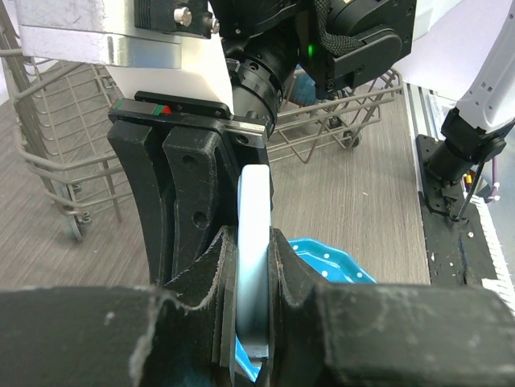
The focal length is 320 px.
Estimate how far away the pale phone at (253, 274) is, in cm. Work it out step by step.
Actual size ≈ 7.6 cm
Endpoints: (252, 164), (254, 359)
Size in the image = √((254 − 252)² + (359 − 164)²) = 195 px
Distance = focal length × actual size / size in the image = 320 × 7.6 / 195 = 12.5 cm
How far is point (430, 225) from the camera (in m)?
0.502
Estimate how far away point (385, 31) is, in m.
0.197
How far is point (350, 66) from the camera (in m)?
0.202
